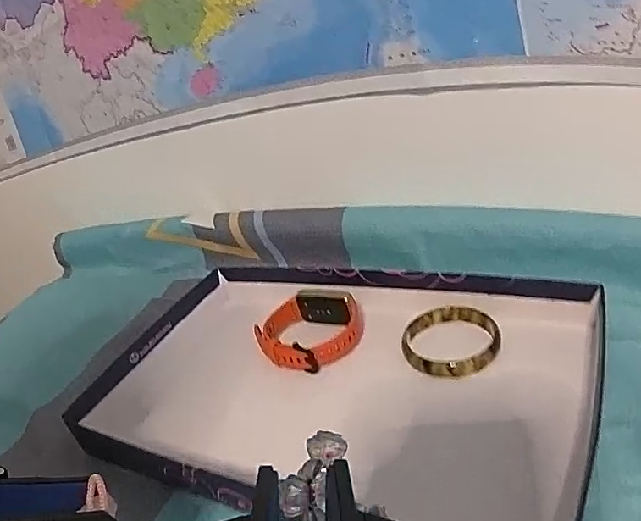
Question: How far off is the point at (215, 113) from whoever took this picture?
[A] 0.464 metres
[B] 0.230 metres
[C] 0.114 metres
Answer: A

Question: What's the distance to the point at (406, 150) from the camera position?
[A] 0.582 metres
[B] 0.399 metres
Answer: B

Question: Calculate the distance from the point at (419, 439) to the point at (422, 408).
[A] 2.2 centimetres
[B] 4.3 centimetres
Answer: A

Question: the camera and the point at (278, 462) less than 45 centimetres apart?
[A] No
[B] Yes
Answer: B

